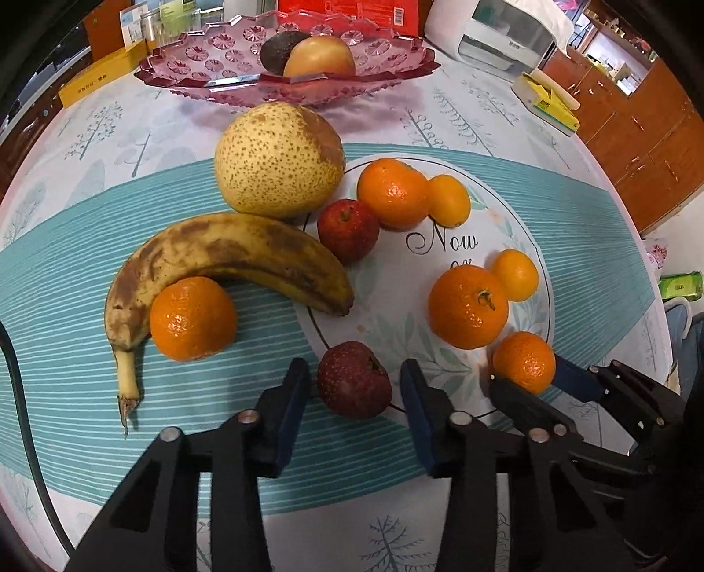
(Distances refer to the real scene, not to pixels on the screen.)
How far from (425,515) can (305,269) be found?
147mm

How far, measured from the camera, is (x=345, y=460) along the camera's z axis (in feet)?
0.381

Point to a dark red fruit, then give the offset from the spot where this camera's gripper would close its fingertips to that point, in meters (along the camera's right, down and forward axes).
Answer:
[352,378], offset (0.001, -0.003, -0.026)

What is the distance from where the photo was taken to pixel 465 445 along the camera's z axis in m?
0.063

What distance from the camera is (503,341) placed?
136 millimetres

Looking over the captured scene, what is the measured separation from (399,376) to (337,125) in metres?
0.202

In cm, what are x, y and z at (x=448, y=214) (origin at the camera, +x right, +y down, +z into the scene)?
(6.3, -5.3, 16.0)

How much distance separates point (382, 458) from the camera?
0.392 ft

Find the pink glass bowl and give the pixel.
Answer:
(185,57)

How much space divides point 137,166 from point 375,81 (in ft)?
0.638

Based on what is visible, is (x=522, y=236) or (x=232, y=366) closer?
(x=232, y=366)

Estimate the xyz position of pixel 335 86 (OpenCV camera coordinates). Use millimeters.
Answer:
(-9, -127, 126)

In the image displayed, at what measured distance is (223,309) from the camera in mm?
107

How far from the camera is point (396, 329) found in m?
0.144

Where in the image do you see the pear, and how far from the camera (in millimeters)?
[276, 159], 100 millimeters

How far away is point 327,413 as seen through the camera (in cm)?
12.3

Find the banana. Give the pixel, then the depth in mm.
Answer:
(229, 255), 114 mm

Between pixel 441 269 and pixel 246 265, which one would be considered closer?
pixel 246 265

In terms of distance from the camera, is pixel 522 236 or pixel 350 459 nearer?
pixel 350 459

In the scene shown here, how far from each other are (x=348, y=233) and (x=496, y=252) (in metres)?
0.121

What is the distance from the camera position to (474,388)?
0.141 m
